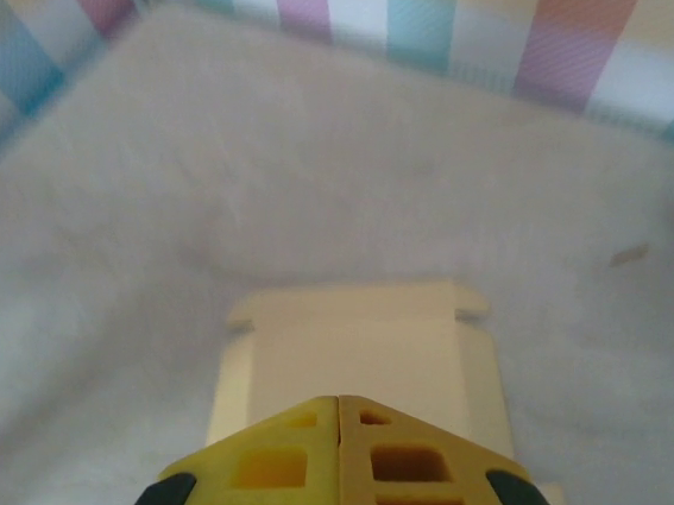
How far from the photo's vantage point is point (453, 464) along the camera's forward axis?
0.065m

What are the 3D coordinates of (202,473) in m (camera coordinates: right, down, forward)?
(-0.018, 0.030, 0.064)

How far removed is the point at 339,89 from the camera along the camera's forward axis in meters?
0.594

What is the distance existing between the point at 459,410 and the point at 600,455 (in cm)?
11.5

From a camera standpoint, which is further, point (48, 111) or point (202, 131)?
point (48, 111)

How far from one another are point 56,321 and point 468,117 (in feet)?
1.689

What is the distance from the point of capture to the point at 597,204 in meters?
0.482

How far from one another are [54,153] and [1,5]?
0.676 ft

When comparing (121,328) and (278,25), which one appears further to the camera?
(278,25)

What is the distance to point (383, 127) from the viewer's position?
0.559m

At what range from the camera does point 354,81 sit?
598mm

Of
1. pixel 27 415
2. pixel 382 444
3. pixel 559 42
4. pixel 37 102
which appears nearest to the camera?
pixel 382 444

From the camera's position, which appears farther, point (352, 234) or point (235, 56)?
point (235, 56)

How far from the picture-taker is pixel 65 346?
475mm

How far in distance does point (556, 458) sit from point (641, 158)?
12.95 inches

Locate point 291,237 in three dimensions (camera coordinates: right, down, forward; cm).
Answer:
(-4.9, -1.7, 50.4)

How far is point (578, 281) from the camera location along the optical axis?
448mm

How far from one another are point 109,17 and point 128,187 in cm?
36.4

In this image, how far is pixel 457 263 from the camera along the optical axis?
18.51 inches

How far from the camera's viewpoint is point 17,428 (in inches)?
17.42

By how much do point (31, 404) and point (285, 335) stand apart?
25.9 cm

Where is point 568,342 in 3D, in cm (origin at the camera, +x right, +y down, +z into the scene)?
(21.0, 8.2, 42.4)

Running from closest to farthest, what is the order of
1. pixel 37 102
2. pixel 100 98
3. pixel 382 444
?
pixel 382 444 → pixel 100 98 → pixel 37 102
